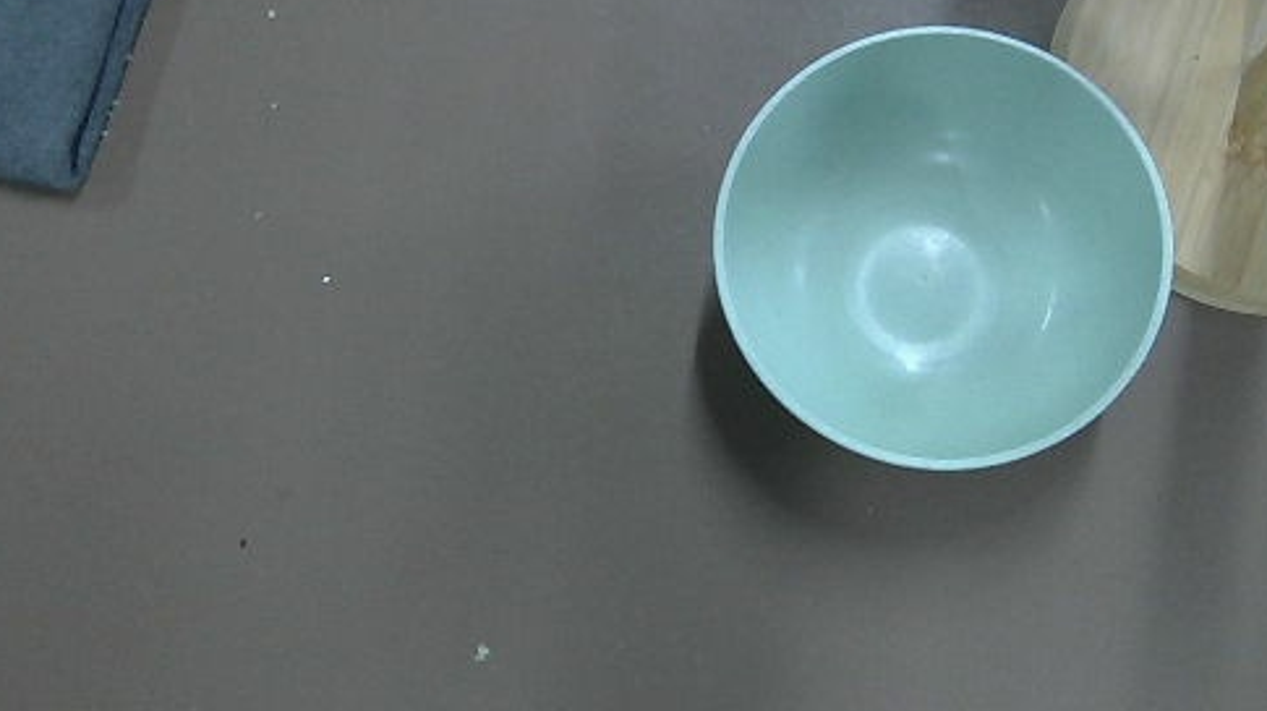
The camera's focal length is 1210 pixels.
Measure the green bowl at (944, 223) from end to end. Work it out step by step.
True size ≈ 13.4 cm
Opposite edges: (784, 89), (1103, 409)
Size in pixels = √((1103 − 784)² + (409 − 89)²) = 452 px
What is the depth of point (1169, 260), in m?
0.353
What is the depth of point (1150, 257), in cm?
35.9
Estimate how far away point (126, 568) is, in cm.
40.5
